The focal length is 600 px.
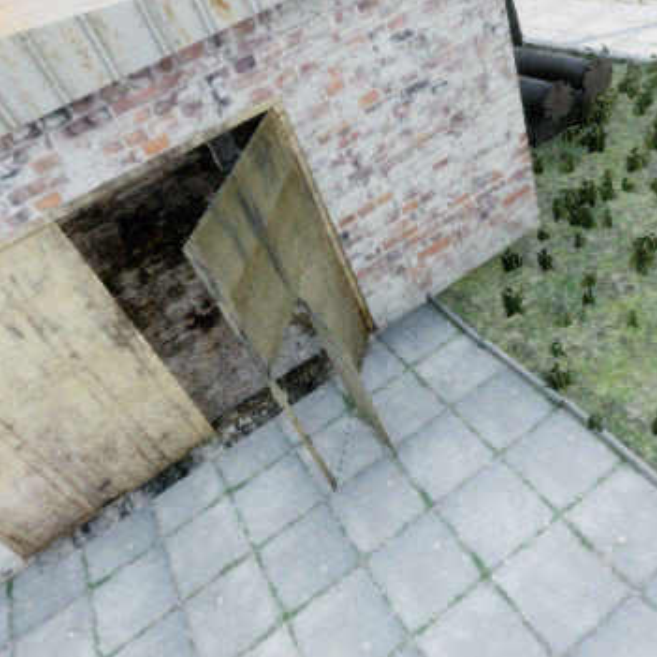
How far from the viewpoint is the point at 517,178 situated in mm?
9231

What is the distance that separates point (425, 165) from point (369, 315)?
242 cm

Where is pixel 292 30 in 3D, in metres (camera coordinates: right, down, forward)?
(-0.39, -3.42, 6.65)

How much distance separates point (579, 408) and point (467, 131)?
13.6ft

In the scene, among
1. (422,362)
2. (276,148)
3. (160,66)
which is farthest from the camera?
(422,362)

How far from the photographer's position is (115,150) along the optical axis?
6514 mm

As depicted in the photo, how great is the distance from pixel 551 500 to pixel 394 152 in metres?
4.80

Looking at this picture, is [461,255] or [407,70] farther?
[461,255]

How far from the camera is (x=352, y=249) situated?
851cm

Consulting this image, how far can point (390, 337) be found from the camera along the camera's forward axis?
9.33 meters

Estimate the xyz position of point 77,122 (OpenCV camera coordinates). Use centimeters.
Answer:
(-256, -214, 623)

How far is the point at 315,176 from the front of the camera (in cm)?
769

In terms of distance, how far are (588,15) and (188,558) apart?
54.3 ft

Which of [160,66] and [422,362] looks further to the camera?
[422,362]

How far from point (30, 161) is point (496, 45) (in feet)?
19.8

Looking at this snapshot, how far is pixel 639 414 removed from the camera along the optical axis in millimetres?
6901

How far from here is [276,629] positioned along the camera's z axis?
6.77 metres

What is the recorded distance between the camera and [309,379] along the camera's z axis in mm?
9227

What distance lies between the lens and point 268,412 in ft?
29.8

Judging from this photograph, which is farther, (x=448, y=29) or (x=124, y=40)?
(x=448, y=29)

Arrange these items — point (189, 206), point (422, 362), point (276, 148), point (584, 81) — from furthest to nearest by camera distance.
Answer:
1. point (189, 206)
2. point (584, 81)
3. point (422, 362)
4. point (276, 148)

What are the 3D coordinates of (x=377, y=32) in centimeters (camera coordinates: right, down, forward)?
(62, -365, 708)

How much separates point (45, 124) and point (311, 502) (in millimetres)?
5244
